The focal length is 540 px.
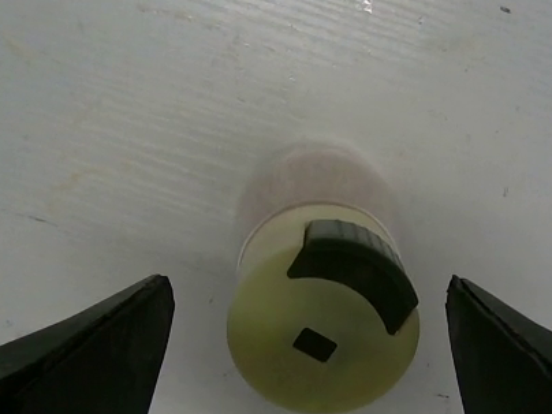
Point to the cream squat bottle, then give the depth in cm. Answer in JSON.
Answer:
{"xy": [324, 331], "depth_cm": 12.3}

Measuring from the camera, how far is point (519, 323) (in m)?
0.102

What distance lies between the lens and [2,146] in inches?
8.95

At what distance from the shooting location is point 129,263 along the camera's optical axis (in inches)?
9.34

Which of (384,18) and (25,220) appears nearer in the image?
(384,18)

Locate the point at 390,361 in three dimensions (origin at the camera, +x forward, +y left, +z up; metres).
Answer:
(0.126, -0.028, -0.037)

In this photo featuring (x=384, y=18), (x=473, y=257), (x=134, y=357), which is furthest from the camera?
(x=473, y=257)

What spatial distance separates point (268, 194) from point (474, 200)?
0.088m

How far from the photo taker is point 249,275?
125mm

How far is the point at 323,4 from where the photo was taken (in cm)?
20.8

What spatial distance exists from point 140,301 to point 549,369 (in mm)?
88

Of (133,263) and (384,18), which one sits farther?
(133,263)

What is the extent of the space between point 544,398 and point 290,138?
0.159 m

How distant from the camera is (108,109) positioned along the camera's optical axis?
0.222m

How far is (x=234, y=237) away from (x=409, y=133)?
0.281 feet

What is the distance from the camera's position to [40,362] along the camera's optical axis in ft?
0.290

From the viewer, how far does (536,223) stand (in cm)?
22.4

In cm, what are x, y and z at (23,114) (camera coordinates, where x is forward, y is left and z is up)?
(22.4, 9.9, 3.7)
